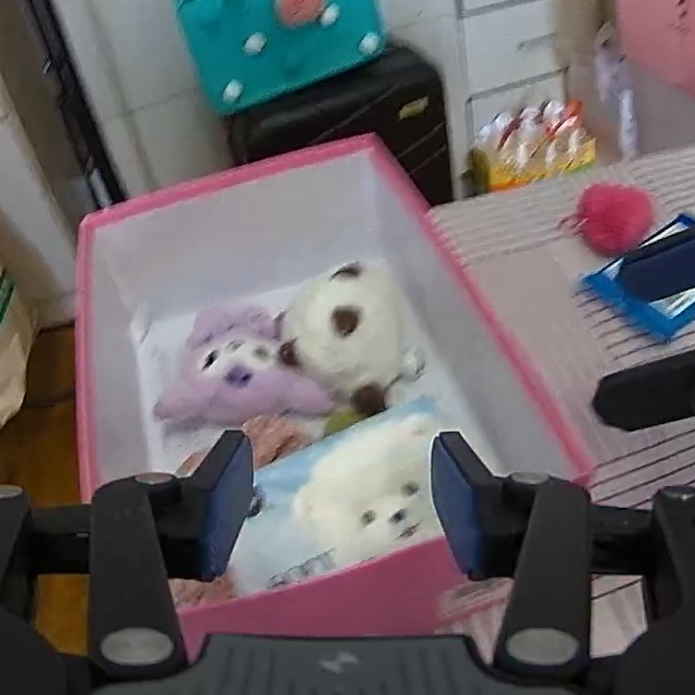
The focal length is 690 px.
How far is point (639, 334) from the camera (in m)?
0.44
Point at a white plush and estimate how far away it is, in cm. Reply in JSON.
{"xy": [343, 323], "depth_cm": 40.3}
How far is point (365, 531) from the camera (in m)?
0.33
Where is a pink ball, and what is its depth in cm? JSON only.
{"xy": [616, 215], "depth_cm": 48.9}
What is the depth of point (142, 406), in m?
0.45
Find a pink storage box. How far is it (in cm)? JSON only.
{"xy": [251, 231], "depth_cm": 48.2}
